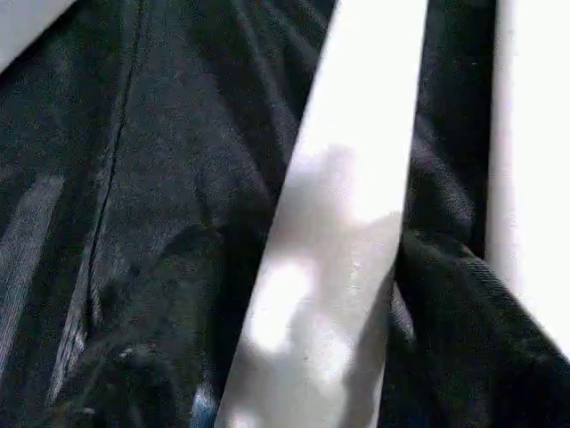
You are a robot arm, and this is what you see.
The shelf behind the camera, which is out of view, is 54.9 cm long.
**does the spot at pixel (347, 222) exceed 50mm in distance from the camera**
yep

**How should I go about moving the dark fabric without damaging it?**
Pinch a loose fold gently and lift it slowly so it doesn't snag or stretch.

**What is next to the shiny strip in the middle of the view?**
Dark, wrinkled fabric is next to the shiny strip on both sides.

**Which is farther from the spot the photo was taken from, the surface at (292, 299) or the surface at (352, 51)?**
the surface at (352, 51)

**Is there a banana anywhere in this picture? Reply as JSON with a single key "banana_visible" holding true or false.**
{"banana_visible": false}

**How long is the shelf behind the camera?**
The shelf behind the camera is 54.9 cm long.

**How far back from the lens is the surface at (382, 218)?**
102mm

